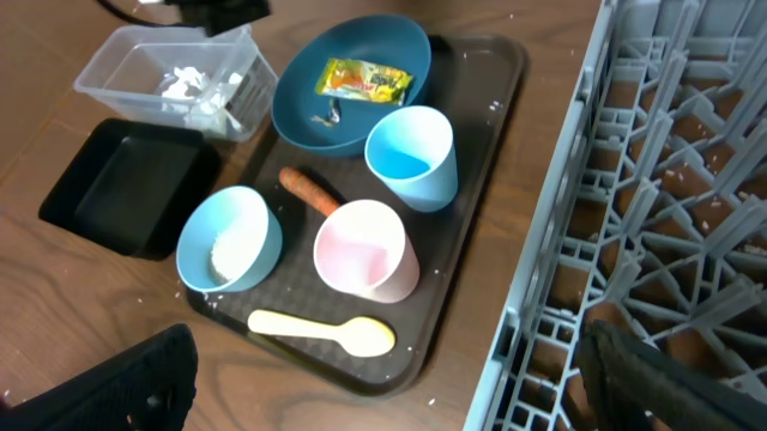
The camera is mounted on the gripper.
Tell me the distance from the viewpoint to the bowl at (x=235, y=210). Report lengths in cm. Just the number.
Answer: 44.8
From this photo, how wide is the bowl at (x=235, y=210), in cm? Just the number.
Answer: 11.6
How far does the camera sit from the black tray at (x=477, y=64), in cm? Just the number.
Answer: 44.8
